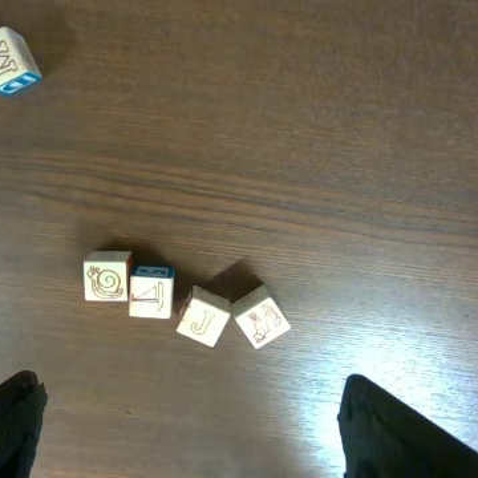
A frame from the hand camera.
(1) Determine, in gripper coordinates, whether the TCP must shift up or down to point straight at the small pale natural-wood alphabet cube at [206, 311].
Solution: Down
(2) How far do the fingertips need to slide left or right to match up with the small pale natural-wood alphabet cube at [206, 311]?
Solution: Right: 11 mm
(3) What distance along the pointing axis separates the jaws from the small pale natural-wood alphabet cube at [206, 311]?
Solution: 186 mm
